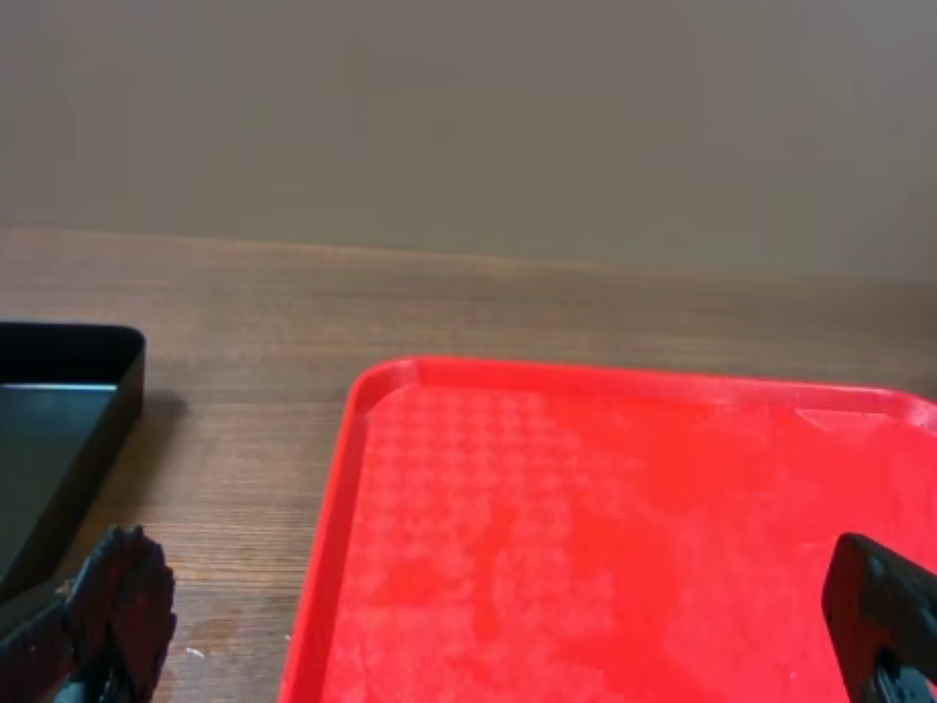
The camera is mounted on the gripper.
Query: to reach the tray seen at <585, 518> do the jaws go right? Return a boolean.
Result: true
Query: Quick check: fingertips to the tray seen at <585, 518>, along the approach axis, how far (cm)?
Result: 19.2 centimeters
